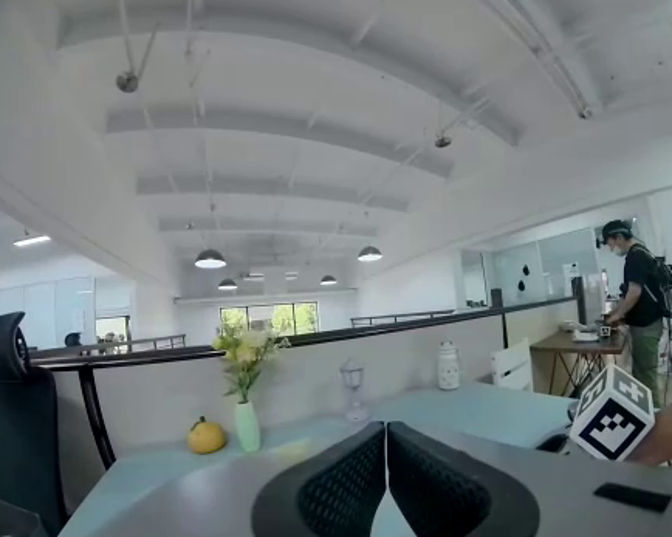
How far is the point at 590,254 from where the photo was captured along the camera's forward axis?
2719mm

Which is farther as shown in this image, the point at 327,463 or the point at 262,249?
the point at 262,249

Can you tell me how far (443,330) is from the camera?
921 millimetres

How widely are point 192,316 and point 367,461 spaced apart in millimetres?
6267

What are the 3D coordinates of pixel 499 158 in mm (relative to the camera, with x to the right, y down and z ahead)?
(2664, -2005, 3299)

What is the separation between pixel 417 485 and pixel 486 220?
4.377 m

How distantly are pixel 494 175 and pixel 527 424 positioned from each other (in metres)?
4.265

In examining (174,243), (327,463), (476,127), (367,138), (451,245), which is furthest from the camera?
(174,243)

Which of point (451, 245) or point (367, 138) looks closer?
point (367, 138)

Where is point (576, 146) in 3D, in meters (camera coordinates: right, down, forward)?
(3.145, -1.895, 2.080)

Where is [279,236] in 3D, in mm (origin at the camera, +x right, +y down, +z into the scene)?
(-1381, -803, 5838)

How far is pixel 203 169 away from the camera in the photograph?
367.7cm

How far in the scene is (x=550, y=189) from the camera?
2.488 meters

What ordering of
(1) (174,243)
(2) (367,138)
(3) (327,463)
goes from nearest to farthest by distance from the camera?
(3) (327,463) < (2) (367,138) < (1) (174,243)

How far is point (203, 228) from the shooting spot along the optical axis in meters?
4.831

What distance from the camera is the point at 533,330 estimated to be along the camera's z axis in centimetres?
122.2

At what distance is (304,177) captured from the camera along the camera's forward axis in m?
4.338

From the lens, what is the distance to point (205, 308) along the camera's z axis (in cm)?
538.8

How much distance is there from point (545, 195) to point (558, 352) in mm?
2794

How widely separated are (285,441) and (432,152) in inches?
176.03

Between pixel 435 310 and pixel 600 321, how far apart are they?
136.21 inches

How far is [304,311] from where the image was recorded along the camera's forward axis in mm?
5836

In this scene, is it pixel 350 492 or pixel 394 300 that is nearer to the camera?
pixel 350 492
